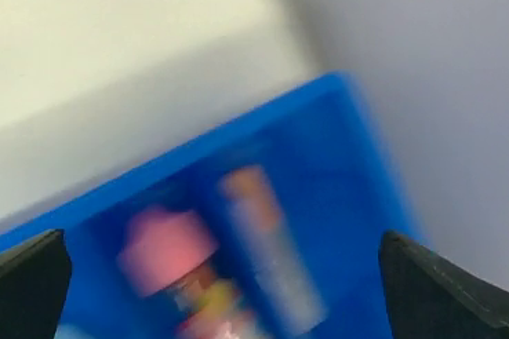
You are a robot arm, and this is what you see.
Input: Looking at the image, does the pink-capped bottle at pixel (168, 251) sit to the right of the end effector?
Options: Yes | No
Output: No
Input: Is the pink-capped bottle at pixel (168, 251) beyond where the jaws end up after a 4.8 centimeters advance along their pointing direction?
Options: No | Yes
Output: Yes
